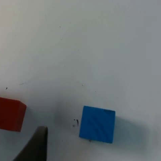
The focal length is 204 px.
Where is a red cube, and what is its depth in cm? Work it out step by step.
Position in the image: (5, 113)
Endpoints: (1, 129), (9, 98)
Span in pixels = √((9 − 1)² + (129 − 98)²) = 32 px
Physical span ≈ 4.9 cm
Distance from the camera = focal length × physical span / span in pixels = 204 × 4.9 / 32 = 31.2 cm
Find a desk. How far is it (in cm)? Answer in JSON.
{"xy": [55, 44], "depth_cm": 41.1}
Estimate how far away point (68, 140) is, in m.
0.36
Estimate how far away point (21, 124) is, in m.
0.37
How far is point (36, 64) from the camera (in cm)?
40.3
